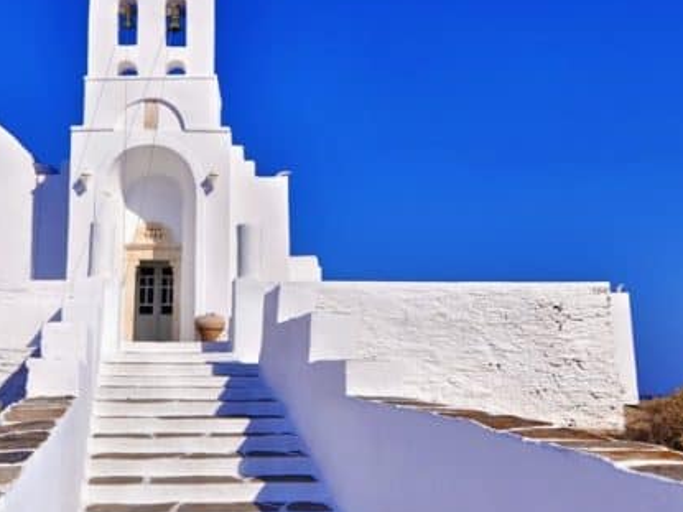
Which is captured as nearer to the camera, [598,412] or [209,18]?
[598,412]

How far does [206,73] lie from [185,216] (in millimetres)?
2866

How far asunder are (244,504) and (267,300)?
3.65 meters

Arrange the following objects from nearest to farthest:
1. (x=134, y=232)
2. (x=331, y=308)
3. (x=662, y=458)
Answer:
(x=662, y=458)
(x=331, y=308)
(x=134, y=232)

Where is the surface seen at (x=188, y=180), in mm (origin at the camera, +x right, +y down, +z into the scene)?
(-2809, -1386, 15052)

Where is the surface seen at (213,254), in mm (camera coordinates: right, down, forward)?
(-2256, -31, 14486)

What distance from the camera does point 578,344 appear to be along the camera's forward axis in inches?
484

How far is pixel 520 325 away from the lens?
12.1 metres

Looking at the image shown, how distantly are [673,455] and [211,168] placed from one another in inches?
497

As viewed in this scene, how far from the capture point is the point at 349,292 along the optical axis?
37.8 feet

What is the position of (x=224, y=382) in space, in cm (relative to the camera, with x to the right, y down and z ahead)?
(-115, 123, 816)

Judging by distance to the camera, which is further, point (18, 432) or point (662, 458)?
point (18, 432)

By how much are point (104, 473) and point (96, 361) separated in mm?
2482

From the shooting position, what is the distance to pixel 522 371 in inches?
477

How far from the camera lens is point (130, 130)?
14902 mm

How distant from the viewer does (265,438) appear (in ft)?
21.8

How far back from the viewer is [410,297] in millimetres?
11822

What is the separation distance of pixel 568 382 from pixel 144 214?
8.00 metres

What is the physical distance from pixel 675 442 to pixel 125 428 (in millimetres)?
5871

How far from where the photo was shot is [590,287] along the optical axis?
12478 mm

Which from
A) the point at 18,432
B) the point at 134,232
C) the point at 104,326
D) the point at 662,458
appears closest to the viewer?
the point at 662,458

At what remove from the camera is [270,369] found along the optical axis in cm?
817

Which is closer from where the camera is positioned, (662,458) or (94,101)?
(662,458)
